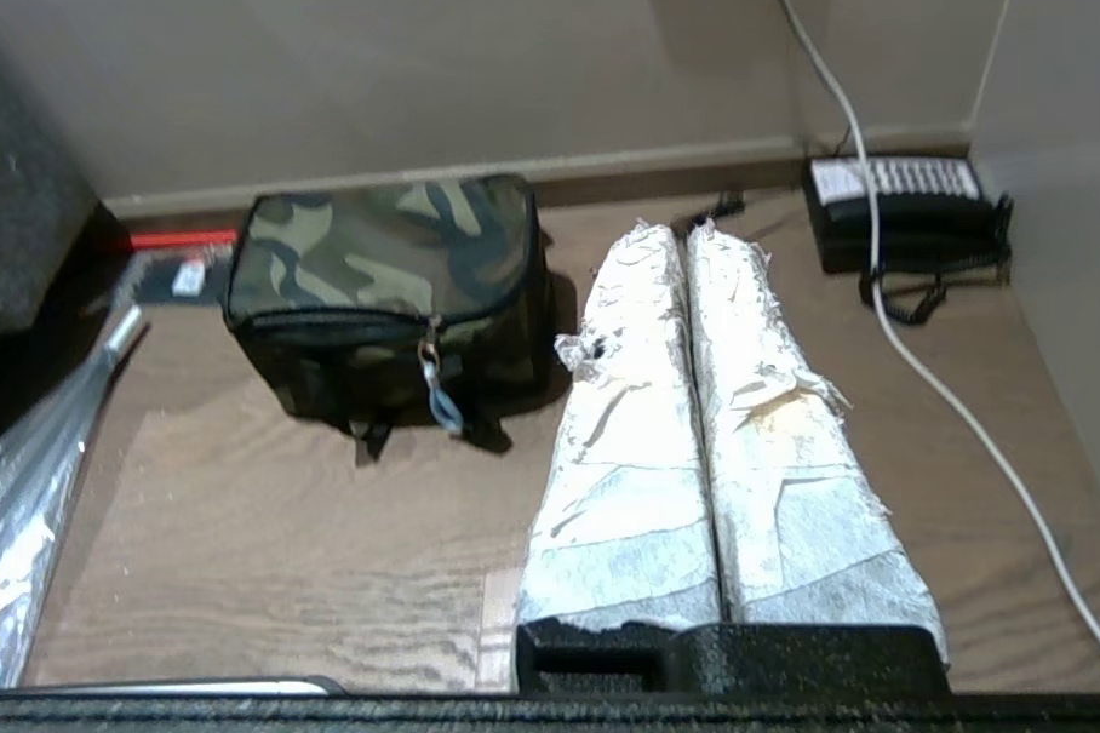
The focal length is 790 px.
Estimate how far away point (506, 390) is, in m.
0.868
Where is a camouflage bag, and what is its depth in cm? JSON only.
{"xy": [387, 301], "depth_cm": 76.9}
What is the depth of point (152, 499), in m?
0.852
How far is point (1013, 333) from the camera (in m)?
0.869
